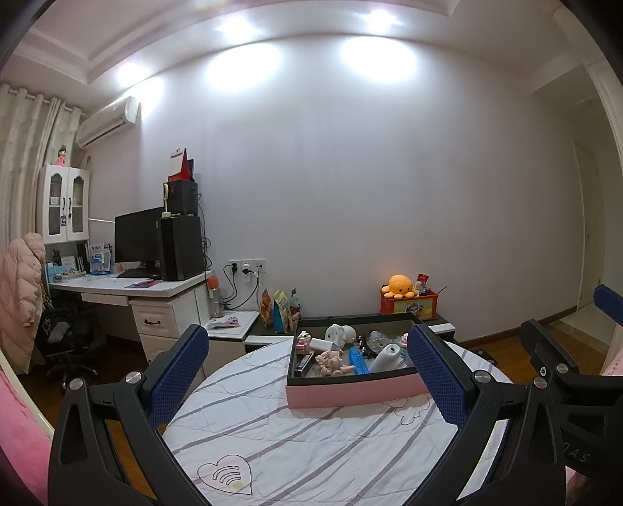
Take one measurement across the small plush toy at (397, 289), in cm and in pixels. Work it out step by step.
Actual size ~ 14.3 cm
Opposite edges: (396, 274), (399, 299)
Size in pixels = sqrt((399 - 396)**2 + (299 - 274)**2) = 25 px
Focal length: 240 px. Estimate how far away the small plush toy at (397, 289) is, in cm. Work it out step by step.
Distance = focal length * actual size / size in pixels = 240 * 14.3 / 25 = 137.3 cm
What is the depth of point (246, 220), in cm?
149.7
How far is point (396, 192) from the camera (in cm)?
142.8
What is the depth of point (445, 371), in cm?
6.9
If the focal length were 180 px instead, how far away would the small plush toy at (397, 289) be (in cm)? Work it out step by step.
Distance = focal length * actual size / size in pixels = 180 * 14.3 / 25 = 103.0 cm
